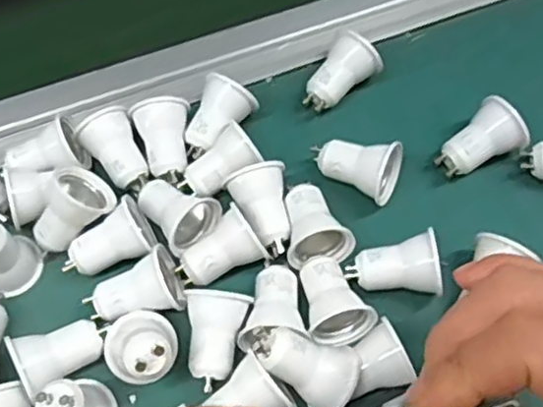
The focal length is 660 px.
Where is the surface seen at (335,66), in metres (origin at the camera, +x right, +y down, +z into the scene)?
(0.037, -0.078, 0.374)

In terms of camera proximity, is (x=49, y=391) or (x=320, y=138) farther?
(x=320, y=138)

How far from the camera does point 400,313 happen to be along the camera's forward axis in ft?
1.090

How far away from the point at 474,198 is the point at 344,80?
9.9 cm

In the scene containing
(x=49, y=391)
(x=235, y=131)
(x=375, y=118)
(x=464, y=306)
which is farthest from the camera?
(x=375, y=118)

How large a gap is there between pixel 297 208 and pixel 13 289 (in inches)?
5.97

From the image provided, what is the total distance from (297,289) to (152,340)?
7.7 centimetres

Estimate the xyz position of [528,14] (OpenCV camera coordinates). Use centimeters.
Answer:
(16.7, -12.3, 42.8)

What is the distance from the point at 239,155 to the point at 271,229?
0.043 meters

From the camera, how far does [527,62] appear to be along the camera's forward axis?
42.6 centimetres

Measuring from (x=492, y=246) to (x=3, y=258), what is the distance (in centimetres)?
24.0

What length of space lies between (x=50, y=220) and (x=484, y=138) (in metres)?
0.231

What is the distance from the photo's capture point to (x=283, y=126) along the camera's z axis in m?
0.385

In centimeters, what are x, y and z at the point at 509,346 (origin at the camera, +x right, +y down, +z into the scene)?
(7.0, 4.2, 19.4)

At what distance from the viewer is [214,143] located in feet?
1.165

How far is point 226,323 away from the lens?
308 mm

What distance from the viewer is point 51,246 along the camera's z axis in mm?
335

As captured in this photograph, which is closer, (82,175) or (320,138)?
(82,175)

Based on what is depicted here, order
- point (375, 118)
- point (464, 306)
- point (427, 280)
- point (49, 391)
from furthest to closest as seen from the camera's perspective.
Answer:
1. point (375, 118)
2. point (427, 280)
3. point (49, 391)
4. point (464, 306)

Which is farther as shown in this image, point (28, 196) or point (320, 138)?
point (320, 138)

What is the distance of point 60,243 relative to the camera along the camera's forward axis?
33.3cm

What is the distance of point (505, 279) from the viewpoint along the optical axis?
22.0cm

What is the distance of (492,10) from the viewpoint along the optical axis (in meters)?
0.424
